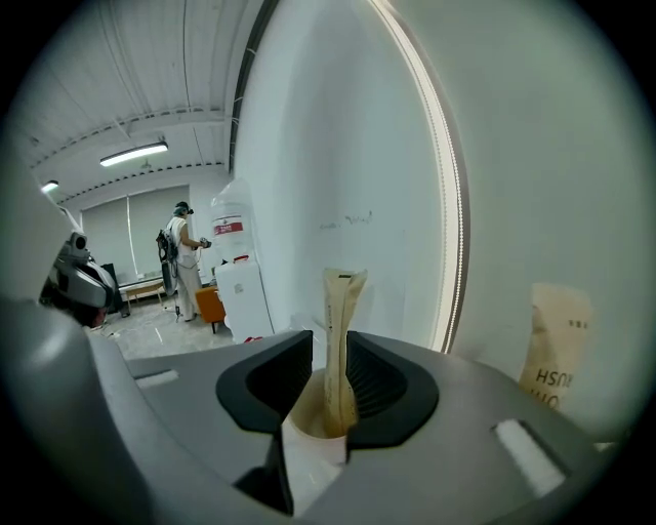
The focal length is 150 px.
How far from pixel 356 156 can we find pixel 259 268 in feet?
3.173

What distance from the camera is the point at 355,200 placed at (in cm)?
17.8

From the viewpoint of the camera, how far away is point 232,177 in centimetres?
313.5

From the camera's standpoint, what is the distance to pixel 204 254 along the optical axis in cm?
304.8

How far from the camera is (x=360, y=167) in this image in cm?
16.0

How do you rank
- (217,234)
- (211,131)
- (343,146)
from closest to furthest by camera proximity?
(343,146) < (217,234) < (211,131)

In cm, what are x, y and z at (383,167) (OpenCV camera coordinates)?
(5.3, -8.7, 13.5)

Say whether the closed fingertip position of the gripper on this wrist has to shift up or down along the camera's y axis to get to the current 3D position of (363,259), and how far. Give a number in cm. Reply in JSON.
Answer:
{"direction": "up", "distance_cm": 4.9}

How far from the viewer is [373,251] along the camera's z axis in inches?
6.65

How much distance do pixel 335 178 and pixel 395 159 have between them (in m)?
0.093

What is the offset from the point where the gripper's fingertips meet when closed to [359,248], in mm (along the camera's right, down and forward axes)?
(44, -63, 80)

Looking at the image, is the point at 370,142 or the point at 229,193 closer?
the point at 370,142

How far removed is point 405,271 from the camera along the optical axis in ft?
0.461

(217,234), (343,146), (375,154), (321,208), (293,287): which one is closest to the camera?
(375,154)

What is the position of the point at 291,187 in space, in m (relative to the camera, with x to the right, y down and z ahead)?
(-0.085, -0.157, 0.328)

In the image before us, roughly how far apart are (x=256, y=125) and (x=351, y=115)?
30.20 inches

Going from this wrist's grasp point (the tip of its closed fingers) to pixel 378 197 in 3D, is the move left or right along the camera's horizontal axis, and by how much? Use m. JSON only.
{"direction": "right", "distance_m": 0.058}

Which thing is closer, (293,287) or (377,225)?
(377,225)

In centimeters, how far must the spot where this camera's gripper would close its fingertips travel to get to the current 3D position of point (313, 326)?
24.6

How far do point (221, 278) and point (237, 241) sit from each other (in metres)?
0.255

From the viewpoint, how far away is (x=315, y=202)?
254mm

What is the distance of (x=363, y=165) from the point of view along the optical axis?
0.155m

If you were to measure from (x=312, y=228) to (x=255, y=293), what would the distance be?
88.0cm

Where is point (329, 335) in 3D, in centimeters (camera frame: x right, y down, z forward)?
(0.0, 6.1, 11.1)

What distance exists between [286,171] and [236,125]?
2577 millimetres

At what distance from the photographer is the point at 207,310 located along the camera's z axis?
141.3 centimetres

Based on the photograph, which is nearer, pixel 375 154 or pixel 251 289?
pixel 375 154
